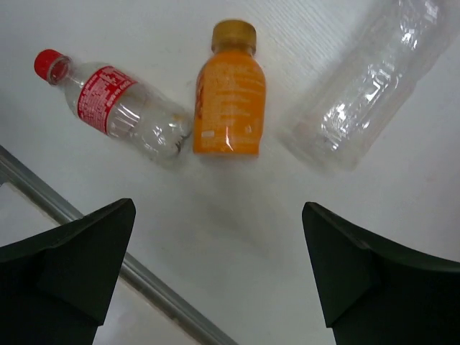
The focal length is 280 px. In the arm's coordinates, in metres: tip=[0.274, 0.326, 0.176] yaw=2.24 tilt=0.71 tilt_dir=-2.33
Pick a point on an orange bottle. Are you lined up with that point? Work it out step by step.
Orange bottle: pixel (231, 83)
Spot straight below the gripper: (242, 165)
Gap right in the picture: about -0.005 m
Gap up in the picture: about 0.077 m
Picture right, in the arm's axes = (cos(yaw), sin(yaw)) = (cos(2.24), sin(2.24)) = (-0.620, 0.784)
Picture up, in the arm's axes = (-sin(yaw), cos(yaw)) = (-0.784, -0.620)
Move = gap right * picture right + gap up * picture up = -0.005 * (-0.620, 0.784) + 0.077 * (-0.784, -0.620) = (-0.057, -0.052) m
New position = tip + move = (0.274, 0.326) + (-0.057, -0.052) = (0.217, 0.274) m
Distance to move = sqrt((-0.057)^2 + (-0.052)^2) = 0.077 m
Lined up (within 0.02 m)? 0.077 >= 0.02, so no
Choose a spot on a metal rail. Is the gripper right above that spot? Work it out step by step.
Metal rail: pixel (194, 323)
Spot straight below the gripper: (242, 165)
Gap right in the picture: about -0.061 m
Gap up in the picture: about -0.207 m
Picture right, in the arm's axes = (cos(yaw), sin(yaw)) = (cos(2.24), sin(2.24)) = (-0.620, 0.784)
Picture up, in the arm's axes = (-sin(yaw), cos(yaw)) = (-0.784, -0.620)
Move = gap right * picture right + gap up * picture up = -0.061 * (-0.620, 0.784) + (-0.207) * (-0.784, -0.620) = (0.200, 0.081) m
New position = tip + move = (0.274, 0.326) + (0.200, 0.081) = (0.474, 0.407) m
Distance to move = sqrt(0.200^2 + 0.081^2) = 0.216 m
Lined up (within 0.02 m)? 0.216 >= 0.02, so no
